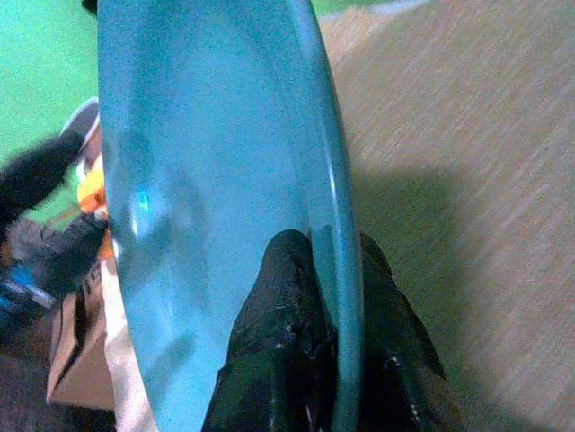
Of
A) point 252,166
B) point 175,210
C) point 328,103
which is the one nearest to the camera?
point 328,103

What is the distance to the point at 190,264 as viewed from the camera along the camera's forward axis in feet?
0.593

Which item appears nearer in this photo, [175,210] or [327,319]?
[327,319]

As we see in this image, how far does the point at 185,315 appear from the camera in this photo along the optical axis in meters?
0.183

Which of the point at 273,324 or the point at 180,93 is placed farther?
the point at 180,93

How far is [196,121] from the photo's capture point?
14.8cm

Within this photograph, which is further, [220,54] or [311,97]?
[220,54]

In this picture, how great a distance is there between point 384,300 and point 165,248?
160 mm

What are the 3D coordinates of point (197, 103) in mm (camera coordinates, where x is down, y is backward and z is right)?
(-42, -141, -35)

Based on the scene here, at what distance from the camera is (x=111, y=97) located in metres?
0.196

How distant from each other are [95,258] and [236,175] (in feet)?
0.283

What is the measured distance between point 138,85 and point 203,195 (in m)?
0.070

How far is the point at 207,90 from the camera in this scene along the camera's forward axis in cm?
13.1

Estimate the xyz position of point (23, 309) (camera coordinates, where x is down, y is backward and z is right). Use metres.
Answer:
(0.042, -0.158, -0.114)

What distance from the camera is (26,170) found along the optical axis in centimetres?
19.8

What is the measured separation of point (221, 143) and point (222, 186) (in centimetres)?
1.7

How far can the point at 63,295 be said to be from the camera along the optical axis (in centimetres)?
16.5

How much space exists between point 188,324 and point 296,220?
11.0 centimetres

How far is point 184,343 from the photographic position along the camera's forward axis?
7.09 inches

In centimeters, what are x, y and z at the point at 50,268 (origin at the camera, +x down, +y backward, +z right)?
(2.4, -15.8, -10.3)

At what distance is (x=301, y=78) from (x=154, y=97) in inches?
5.17

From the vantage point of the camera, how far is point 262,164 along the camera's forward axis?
109mm

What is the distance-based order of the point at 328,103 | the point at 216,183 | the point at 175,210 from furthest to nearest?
the point at 175,210, the point at 216,183, the point at 328,103
